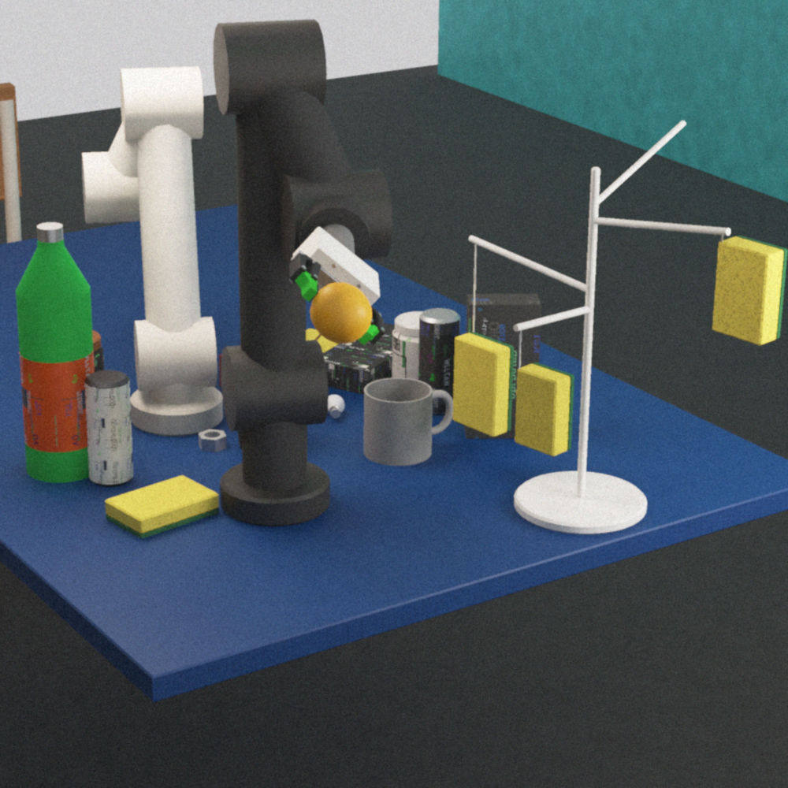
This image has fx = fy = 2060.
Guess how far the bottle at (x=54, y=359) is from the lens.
The bottle at (x=54, y=359) sits about 2.4 metres away.
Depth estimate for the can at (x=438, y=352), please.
Roughly 2.7 metres.
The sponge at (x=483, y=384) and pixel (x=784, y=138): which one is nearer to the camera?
That would be the sponge at (x=483, y=384).
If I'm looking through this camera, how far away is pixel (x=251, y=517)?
The depth is 2.4 metres.
